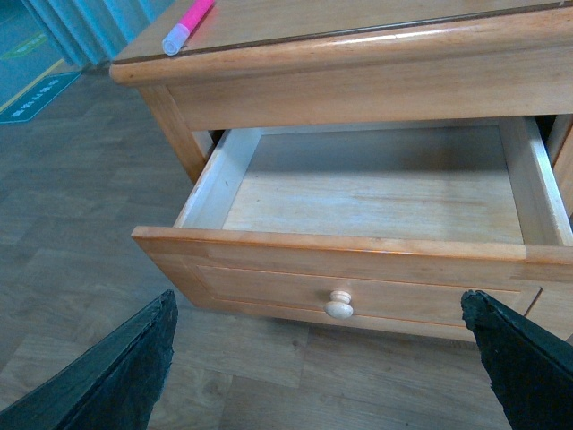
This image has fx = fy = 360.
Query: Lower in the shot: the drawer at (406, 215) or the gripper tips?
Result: the gripper tips
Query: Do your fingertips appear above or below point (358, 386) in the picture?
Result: above
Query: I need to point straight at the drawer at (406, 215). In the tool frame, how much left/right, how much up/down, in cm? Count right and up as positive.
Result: (12.5, -12.6)
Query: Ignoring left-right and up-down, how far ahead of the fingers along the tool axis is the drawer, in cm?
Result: 27.2
